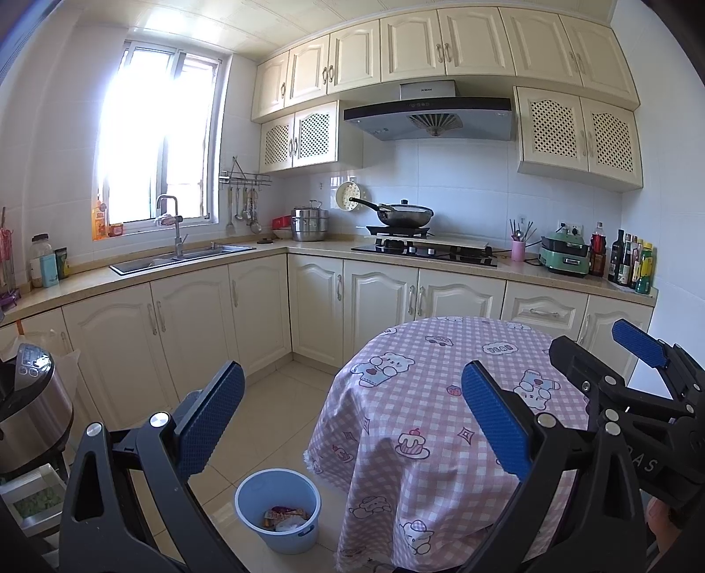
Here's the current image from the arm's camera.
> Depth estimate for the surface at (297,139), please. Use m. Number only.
1.704
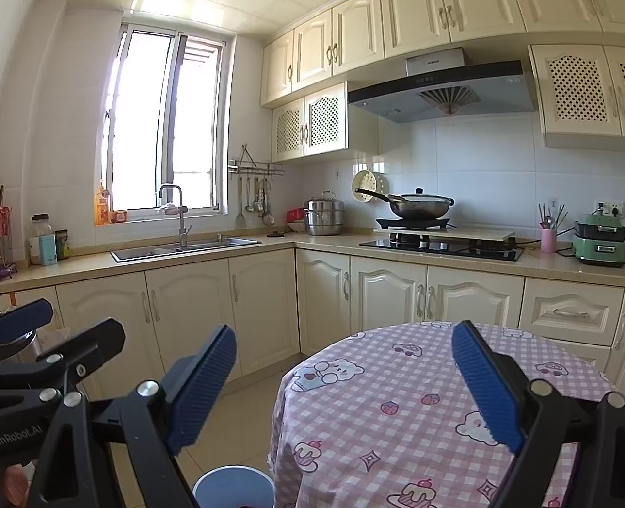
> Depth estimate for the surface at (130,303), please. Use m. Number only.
1.090
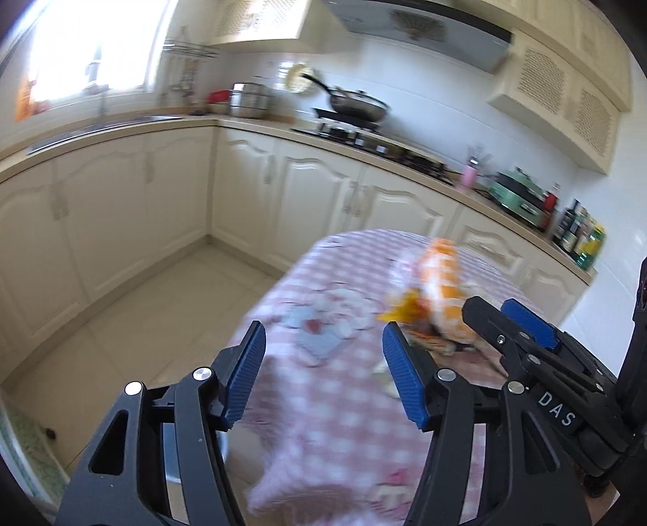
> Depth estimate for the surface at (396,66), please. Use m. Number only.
1.082
